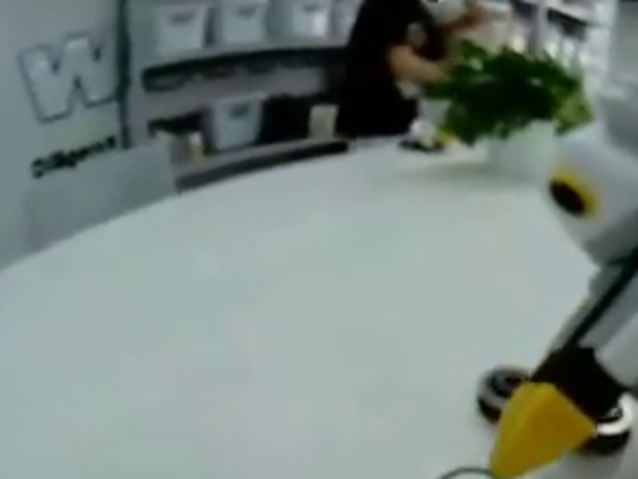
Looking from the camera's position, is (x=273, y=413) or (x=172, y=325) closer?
(x=273, y=413)

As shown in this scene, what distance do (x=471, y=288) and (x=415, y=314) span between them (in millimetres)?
73

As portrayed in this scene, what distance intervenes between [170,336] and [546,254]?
419mm

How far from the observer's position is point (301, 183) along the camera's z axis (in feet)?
3.34

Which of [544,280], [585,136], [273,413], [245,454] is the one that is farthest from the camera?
[544,280]

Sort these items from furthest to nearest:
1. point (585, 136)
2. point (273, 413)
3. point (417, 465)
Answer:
1. point (273, 413)
2. point (417, 465)
3. point (585, 136)

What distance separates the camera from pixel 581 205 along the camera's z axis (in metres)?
0.19

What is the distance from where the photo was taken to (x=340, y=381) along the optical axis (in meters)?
0.31

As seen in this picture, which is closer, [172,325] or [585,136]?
[585,136]

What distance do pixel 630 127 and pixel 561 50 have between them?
4.16 meters

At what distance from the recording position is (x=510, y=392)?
0.24 metres

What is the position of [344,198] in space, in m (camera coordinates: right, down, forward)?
(0.044, -0.074, 0.835)

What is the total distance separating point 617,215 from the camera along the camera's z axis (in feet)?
0.56

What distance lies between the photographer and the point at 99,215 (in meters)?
1.17

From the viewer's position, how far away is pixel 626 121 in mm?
167

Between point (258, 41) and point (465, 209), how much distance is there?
1.80 m

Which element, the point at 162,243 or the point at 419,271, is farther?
the point at 162,243

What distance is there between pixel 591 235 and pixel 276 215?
2.041ft

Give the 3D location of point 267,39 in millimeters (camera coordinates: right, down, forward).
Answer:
(-342, -1056, 2275)

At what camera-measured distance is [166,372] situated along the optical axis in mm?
364

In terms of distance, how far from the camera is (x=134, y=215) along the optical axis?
1.04 meters

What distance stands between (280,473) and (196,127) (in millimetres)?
2662

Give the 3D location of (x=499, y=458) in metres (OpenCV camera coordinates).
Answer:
(0.073, 0.091, 0.163)
